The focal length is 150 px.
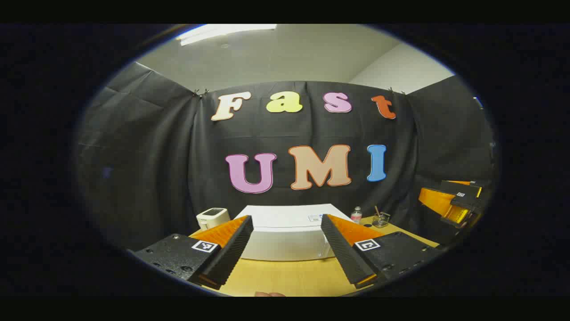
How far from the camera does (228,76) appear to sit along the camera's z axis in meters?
1.351

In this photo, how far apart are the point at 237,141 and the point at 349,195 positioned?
0.738 m

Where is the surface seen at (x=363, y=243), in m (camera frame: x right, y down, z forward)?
(0.047, 0.056, 0.064)

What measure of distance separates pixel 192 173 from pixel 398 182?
1.268 meters

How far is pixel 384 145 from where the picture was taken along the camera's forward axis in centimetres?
70.7

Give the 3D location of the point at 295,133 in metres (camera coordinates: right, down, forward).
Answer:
(0.054, -0.188, 0.781)

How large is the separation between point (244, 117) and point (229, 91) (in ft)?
0.877

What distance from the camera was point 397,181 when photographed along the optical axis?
630 millimetres

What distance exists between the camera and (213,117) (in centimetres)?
77.5

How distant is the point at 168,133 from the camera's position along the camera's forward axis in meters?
0.644

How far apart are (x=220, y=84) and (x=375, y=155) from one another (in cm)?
182.1

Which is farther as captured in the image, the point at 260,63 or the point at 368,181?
the point at 260,63

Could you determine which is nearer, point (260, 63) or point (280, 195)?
point (280, 195)

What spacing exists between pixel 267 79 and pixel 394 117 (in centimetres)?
138.0

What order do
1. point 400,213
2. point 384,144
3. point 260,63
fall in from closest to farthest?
point 400,213 < point 384,144 < point 260,63

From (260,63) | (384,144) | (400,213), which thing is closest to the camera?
(400,213)

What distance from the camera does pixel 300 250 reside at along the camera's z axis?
14.58 inches

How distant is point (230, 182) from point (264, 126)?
0.415 metres

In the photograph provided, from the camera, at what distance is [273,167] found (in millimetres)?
772

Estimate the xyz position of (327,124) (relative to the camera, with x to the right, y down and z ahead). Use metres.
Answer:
(0.238, -0.254, 0.779)

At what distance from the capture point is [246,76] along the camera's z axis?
1.365 meters

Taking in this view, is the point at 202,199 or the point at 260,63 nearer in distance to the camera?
the point at 202,199

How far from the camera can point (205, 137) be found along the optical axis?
776 mm
